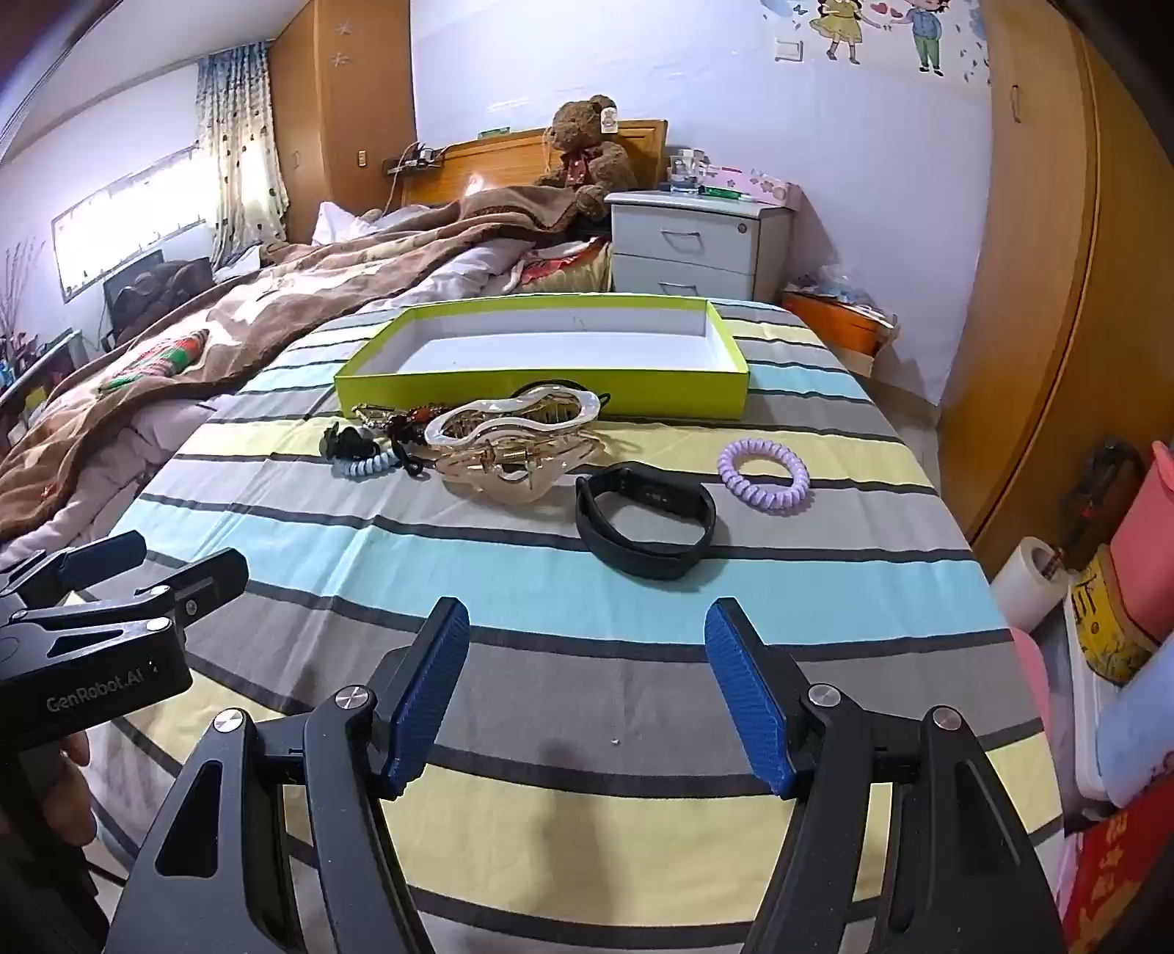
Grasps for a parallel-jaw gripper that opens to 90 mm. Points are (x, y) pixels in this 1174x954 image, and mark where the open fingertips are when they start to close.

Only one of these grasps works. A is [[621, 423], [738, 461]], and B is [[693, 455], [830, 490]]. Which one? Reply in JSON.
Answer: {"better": "B", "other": "slips"}

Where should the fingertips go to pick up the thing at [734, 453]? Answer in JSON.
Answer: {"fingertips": [[699, 456], [825, 494]]}

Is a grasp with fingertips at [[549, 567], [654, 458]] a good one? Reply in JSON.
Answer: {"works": true}

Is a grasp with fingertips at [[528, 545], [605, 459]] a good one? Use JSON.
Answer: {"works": false, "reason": "slips"}

